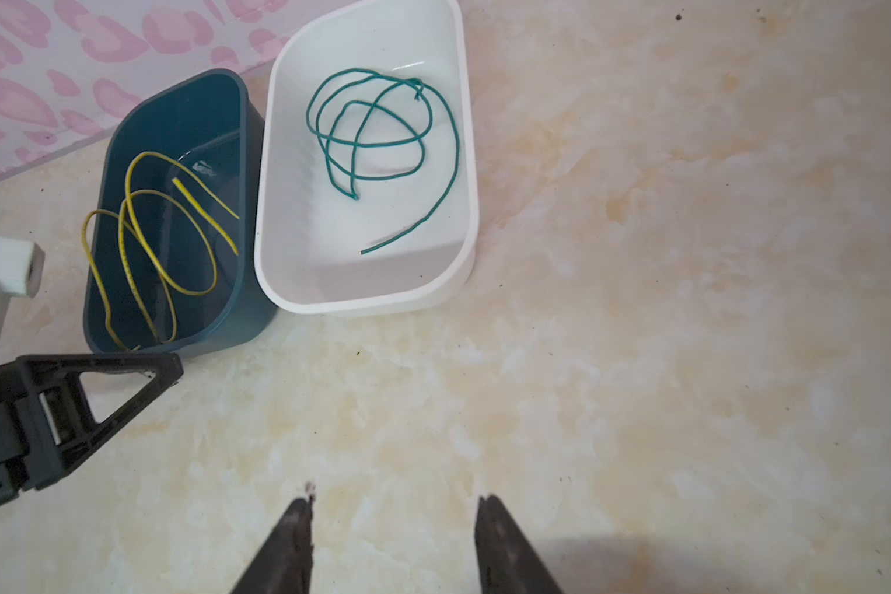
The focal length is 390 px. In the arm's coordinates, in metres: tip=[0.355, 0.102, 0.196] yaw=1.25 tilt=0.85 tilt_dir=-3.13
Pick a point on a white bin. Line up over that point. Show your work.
White bin: pixel (400, 32)
Where the gripper would land: (484, 466)
Error right in the picture ~ -0.039 m
Error up in the picture ~ 0.323 m
Picture right, in the arm's axes = (cos(yaw), sin(yaw)) = (cos(1.25), sin(1.25)) = (0.315, 0.949)
Picture up, in the arm's axes = (-sin(yaw), cos(yaw)) = (-0.949, 0.315)
Move = error right * picture right + error up * picture up = -0.039 * (0.315, 0.949) + 0.323 * (-0.949, 0.315) = (-0.319, 0.065) m
Target = tip + move = (0.355, 0.102) + (-0.319, 0.065) = (0.036, 0.167) m
Distance to move = sqrt((-0.319)**2 + 0.065**2) = 0.326 m
Lined up before the move (within 0.02 m)? 0.326 >= 0.02, so no
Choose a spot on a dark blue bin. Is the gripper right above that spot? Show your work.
Dark blue bin: pixel (198, 122)
Where the gripper would land: (484, 466)
Error right in the picture ~ -0.270 m
Error up in the picture ~ 0.315 m
Picture right, in the arm's axes = (cos(yaw), sin(yaw)) = (cos(1.25), sin(1.25)) = (0.315, 0.949)
Picture up, in the arm's axes = (-sin(yaw), cos(yaw)) = (-0.949, 0.315)
Move = error right * picture right + error up * picture up = -0.270 * (0.315, 0.949) + 0.315 * (-0.949, 0.315) = (-0.384, -0.157) m
Target = tip + move = (0.355, 0.102) + (-0.384, -0.157) = (-0.029, -0.055) m
Distance to move = sqrt((-0.384)**2 + (-0.157)**2) = 0.415 m
Lined up (within 0.02 m)? 0.415 >= 0.02, so no
